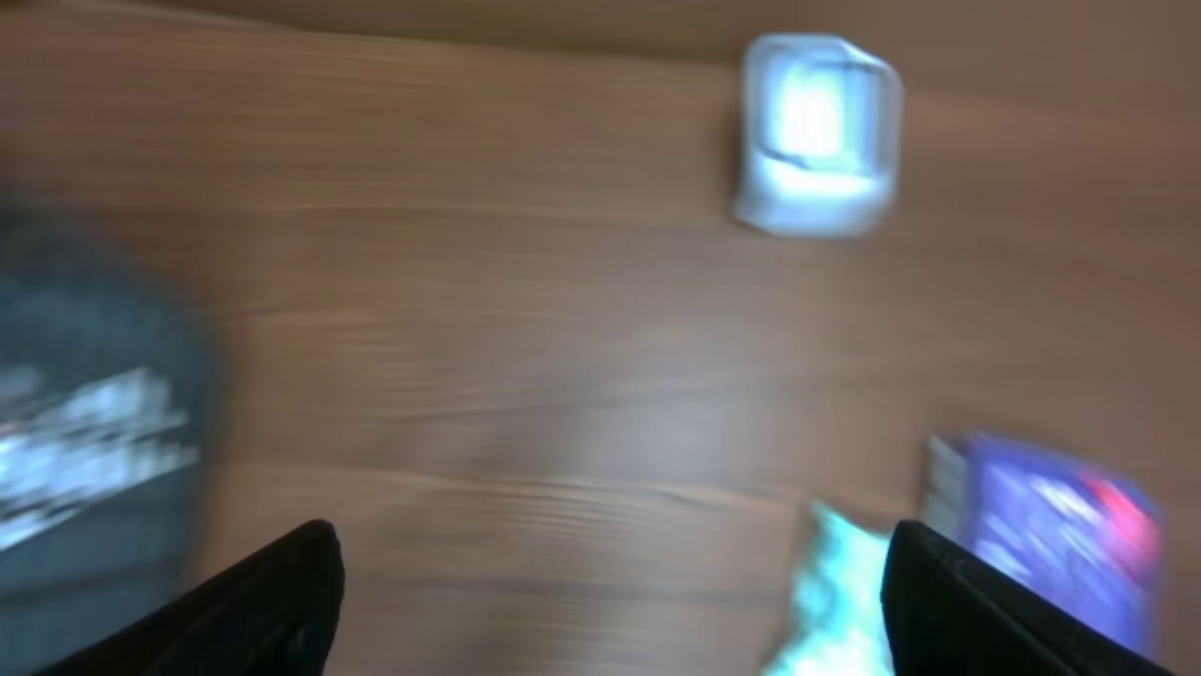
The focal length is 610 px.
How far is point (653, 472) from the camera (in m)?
0.444
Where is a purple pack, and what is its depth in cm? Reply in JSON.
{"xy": [1033, 507], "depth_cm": 40.0}
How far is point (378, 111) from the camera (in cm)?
49.4
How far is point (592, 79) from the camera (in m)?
0.514
